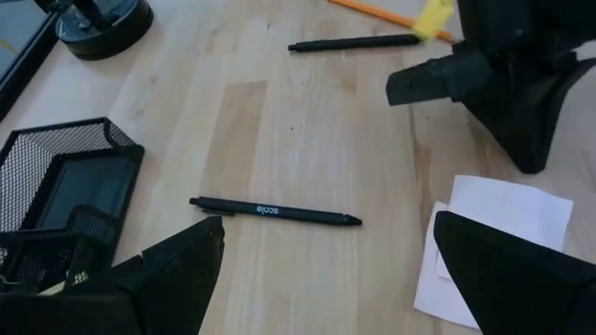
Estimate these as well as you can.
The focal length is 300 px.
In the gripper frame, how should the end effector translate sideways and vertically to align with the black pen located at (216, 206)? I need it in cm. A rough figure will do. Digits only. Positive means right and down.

(-8, 6)

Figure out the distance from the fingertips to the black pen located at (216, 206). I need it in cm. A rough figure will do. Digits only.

17

